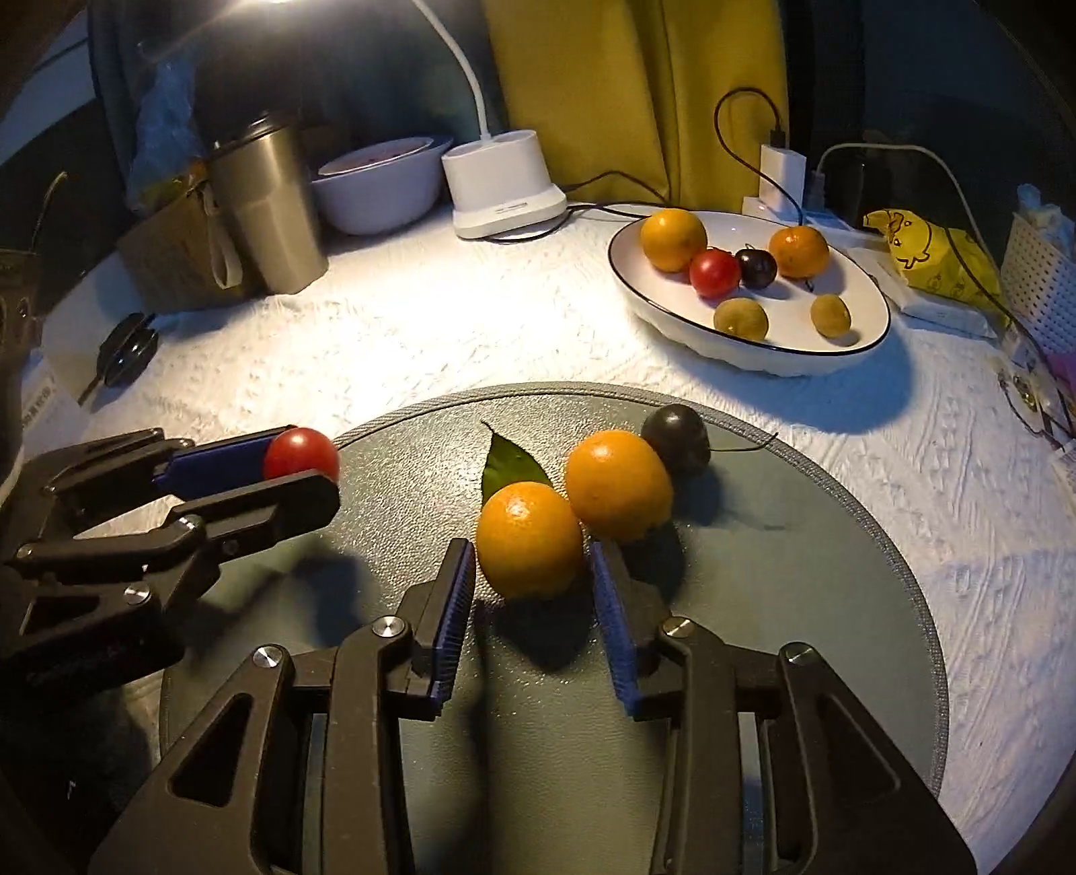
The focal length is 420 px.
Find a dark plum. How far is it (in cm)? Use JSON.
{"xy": [675, 438], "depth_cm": 13.4}
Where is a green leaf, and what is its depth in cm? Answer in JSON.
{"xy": [508, 465], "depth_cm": 15.7}
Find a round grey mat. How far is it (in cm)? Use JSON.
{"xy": [806, 539], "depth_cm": 12.4}
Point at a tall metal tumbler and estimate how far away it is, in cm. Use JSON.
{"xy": [270, 209], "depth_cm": 24.3}
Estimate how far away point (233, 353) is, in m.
0.261
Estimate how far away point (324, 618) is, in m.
0.128
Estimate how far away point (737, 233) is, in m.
0.252
